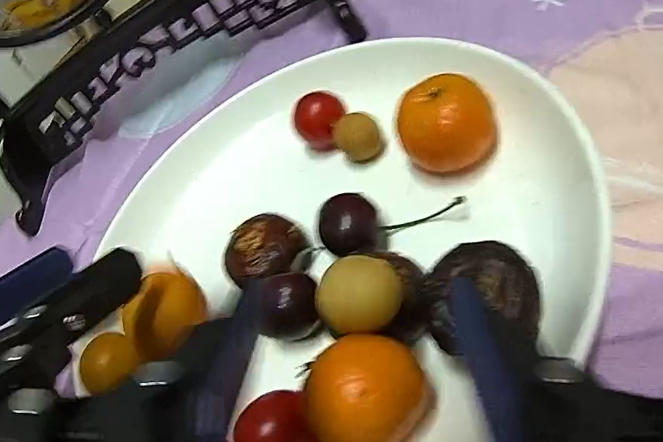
The orange near x=444, y=115 measures four centimetres across.
The orange near x=444, y=115 lies at a distance from the white plate near x=536, y=196 of about five centimetres.
